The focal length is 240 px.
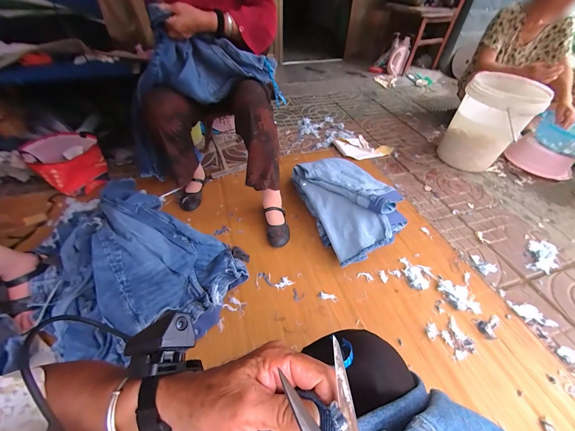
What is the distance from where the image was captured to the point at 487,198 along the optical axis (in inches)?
44.65

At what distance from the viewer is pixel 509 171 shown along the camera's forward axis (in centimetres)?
133.3

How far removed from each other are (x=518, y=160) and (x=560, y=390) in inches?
50.35

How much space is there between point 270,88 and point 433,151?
3.453 feet

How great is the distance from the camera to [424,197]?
1.122 m

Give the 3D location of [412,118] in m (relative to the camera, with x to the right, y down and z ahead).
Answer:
(0.963, -0.747, 1.857)

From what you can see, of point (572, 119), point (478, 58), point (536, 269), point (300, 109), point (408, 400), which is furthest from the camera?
point (300, 109)

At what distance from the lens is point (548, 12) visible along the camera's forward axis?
129.6 centimetres

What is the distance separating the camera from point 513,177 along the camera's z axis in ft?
4.238

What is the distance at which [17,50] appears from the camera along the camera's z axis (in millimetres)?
1211

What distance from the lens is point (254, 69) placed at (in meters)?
0.867

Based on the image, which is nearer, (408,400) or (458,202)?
(408,400)

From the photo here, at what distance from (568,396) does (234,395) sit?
0.882 m

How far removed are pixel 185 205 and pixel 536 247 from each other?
4.677 ft

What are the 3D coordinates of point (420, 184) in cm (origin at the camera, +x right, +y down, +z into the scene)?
(66.0, -15.5, 120.1)

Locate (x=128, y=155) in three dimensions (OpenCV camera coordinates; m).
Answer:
(-1.015, -0.384, 1.543)

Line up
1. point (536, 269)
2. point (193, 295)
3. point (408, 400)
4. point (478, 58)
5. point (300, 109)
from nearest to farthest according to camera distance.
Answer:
point (408, 400)
point (193, 295)
point (536, 269)
point (478, 58)
point (300, 109)

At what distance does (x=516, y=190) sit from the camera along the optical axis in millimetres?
1205

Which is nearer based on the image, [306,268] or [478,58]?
[306,268]

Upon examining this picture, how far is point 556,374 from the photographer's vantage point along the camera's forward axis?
1.995ft

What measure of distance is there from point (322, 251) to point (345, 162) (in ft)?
1.491

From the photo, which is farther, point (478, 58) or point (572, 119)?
point (478, 58)

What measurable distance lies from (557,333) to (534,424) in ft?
0.950
